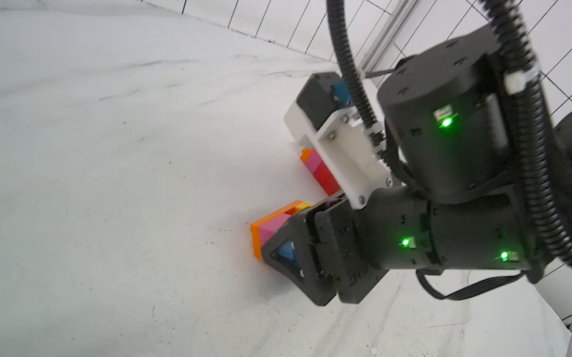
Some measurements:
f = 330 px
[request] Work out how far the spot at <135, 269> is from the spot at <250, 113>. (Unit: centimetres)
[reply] 25.1 centimetres
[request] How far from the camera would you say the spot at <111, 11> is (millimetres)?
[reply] 451 millimetres
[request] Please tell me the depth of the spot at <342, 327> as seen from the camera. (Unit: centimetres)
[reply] 29.4 centimetres
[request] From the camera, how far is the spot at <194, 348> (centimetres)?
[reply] 23.2 centimetres
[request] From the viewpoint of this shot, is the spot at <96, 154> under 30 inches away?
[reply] yes
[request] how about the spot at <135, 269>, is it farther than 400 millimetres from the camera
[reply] no
